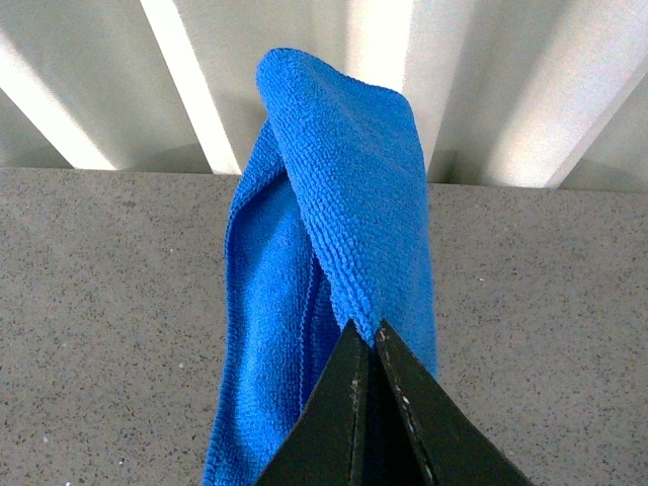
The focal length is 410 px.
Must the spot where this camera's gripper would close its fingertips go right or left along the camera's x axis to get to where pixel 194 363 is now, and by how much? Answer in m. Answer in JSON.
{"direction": "left", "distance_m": 0.109}

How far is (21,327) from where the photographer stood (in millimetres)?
334

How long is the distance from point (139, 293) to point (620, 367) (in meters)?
0.387

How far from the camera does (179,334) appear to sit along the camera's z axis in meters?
0.324

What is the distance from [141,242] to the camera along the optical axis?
373 mm

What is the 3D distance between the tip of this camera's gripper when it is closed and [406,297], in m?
0.018

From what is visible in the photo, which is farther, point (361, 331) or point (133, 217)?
point (133, 217)

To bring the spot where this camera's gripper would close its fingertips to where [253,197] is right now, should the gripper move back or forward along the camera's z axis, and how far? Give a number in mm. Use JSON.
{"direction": "forward", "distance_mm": 80}

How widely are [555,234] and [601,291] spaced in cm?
6.1

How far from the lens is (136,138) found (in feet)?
1.382

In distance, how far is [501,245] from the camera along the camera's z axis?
1.176 ft

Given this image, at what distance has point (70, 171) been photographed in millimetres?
422

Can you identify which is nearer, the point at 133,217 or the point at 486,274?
the point at 486,274

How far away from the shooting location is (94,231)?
0.382 m

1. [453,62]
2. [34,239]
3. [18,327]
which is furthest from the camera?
[34,239]

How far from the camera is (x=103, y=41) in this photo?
0.340 metres

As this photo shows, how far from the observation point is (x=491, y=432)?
0.281 m

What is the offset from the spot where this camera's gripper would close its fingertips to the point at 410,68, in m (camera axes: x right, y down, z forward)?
(0.052, -0.148, 0.179)

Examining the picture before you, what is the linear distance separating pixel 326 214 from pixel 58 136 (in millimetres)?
390

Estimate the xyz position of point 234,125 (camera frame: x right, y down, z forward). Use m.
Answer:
(-0.079, -0.110, 0.356)

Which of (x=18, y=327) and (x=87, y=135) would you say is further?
(x=87, y=135)

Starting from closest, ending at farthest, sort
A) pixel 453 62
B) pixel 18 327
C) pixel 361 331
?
1. pixel 361 331
2. pixel 453 62
3. pixel 18 327

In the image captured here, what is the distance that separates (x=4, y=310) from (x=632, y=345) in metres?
0.513

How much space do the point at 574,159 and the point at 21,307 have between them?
1.647ft

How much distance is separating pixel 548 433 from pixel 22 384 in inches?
15.42

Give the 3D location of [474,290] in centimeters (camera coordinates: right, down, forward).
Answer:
(12.6, 3.4, 33.7)

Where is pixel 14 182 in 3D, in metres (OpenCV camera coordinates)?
(-0.324, -0.070, 0.418)
